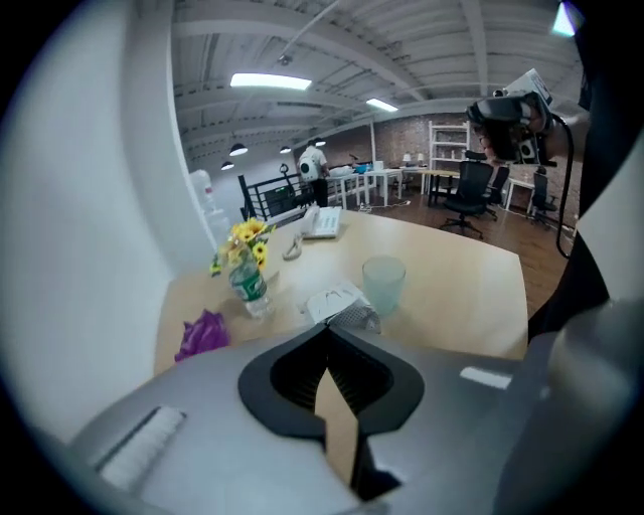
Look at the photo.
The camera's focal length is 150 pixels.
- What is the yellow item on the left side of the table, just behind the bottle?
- A bunch of yellow flowers.
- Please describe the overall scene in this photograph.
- The photograph shows a light wooden table holding several items, including a bottle, a translucent cup and a crumpled purple item, with a dark gripper in the foreground. Behind it is a spacious room with a white beamed ceiling, a brick wall, desks and black office chairs. A person is standing in the background.
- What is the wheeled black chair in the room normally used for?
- It is normally used for sitting at a desk while working.
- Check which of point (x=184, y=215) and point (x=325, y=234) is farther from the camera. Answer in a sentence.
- Point (x=184, y=215), it's more distant.
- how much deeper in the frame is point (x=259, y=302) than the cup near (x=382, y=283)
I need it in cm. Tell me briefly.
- Looks like 5.3 cm.
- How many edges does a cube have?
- A cube has twelve edges.
